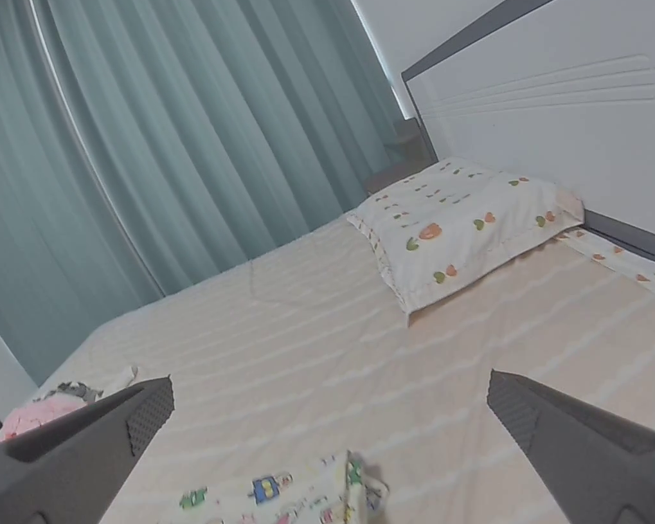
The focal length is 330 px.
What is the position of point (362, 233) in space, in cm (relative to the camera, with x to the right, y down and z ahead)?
(11.7, -9.3, 111.3)

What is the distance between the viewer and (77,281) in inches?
71.42

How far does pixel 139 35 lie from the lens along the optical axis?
1.34 m

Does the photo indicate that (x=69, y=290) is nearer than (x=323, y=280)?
No

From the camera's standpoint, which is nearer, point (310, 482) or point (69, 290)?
point (310, 482)

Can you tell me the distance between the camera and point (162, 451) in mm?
554

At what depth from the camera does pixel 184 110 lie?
1515 mm

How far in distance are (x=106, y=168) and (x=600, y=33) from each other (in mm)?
2080

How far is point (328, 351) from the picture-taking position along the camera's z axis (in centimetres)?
64.0

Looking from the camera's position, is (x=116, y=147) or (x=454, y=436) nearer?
(x=454, y=436)

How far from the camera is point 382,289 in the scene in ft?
2.44

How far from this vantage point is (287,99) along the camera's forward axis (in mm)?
1532

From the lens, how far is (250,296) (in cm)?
108.5

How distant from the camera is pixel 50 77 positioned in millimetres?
1380

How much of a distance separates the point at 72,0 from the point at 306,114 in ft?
5.06

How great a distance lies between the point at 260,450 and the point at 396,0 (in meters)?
1.30

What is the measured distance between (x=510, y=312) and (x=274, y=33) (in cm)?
161.2

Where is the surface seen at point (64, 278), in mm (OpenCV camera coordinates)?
(-1685, 153, 1807)

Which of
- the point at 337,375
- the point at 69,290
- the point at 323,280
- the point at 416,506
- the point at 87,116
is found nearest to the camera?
the point at 416,506

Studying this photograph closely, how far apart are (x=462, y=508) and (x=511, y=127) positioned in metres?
0.74

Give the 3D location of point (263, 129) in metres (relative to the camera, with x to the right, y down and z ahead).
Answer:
(-0.328, -0.665, 1.583)

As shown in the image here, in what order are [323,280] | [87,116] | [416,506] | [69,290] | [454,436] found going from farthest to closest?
[69,290]
[87,116]
[323,280]
[454,436]
[416,506]

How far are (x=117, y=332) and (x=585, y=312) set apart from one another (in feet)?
5.63
